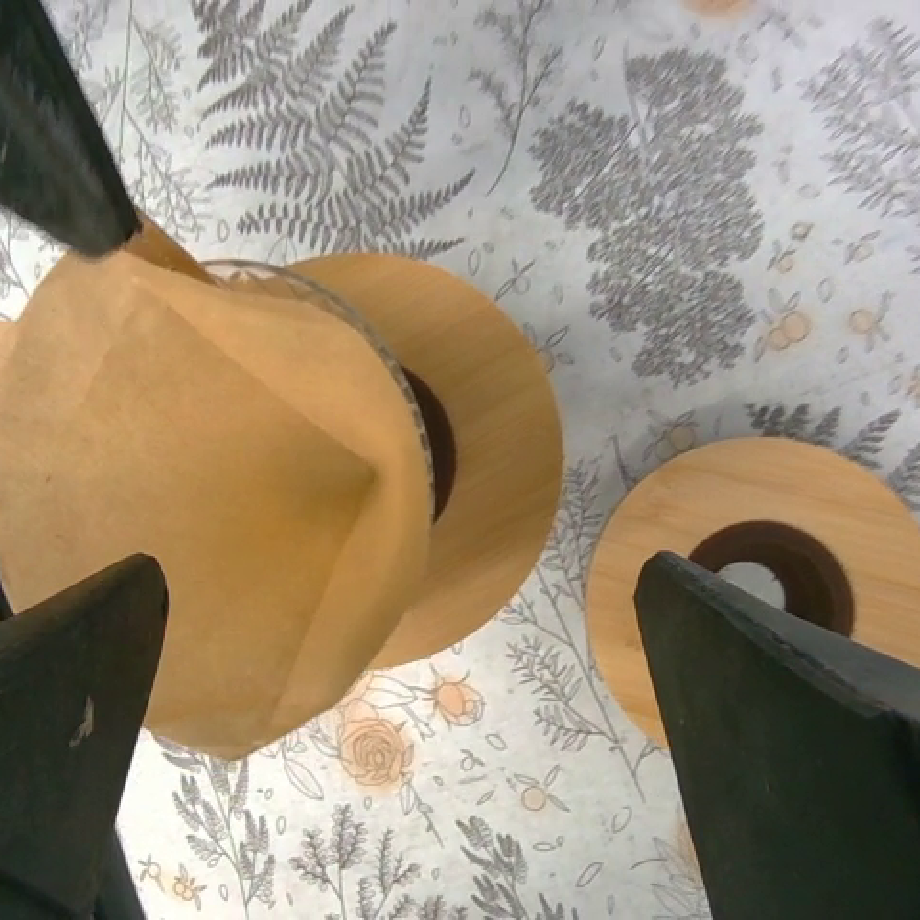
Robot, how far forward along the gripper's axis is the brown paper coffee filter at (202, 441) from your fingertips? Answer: 5.6cm.
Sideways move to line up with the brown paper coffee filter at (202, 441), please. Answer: 5.0cm left.
